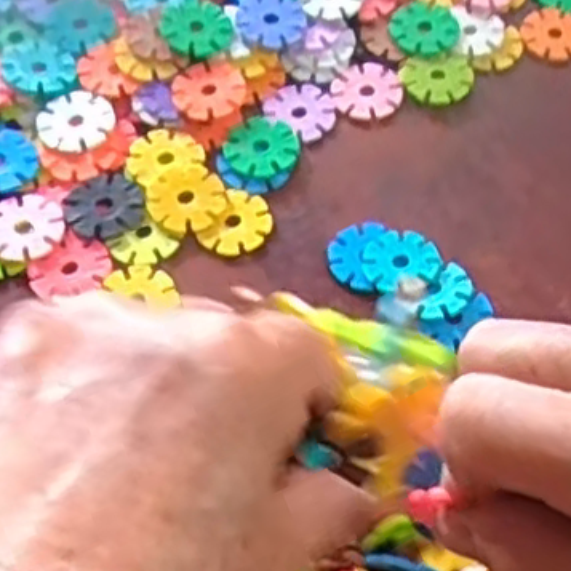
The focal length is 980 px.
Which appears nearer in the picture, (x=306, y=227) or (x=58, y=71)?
(x=306, y=227)

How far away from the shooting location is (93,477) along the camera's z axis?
162mm

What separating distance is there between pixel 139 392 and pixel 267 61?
1.009 feet

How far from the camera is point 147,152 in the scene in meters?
0.44

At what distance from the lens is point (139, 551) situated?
0.512 ft

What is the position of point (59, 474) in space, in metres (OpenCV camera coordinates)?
(-0.036, 0.031, 0.163)

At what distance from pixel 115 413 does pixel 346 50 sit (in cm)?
32.1

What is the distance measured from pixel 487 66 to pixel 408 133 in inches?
2.02

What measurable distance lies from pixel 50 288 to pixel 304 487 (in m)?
0.22

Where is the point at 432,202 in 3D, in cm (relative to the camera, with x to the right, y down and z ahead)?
(6.3, -3.5, 41.7)

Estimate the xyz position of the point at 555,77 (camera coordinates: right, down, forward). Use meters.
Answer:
(0.124, -0.096, 0.447)

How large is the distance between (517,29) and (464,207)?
0.337 ft

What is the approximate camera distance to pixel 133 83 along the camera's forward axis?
45.3 cm

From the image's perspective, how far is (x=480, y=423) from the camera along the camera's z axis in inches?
7.68

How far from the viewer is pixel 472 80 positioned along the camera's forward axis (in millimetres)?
444

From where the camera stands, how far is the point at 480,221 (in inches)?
16.09

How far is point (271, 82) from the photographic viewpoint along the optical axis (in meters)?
0.45

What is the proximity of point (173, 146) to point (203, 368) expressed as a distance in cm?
27.4

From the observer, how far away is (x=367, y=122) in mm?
442
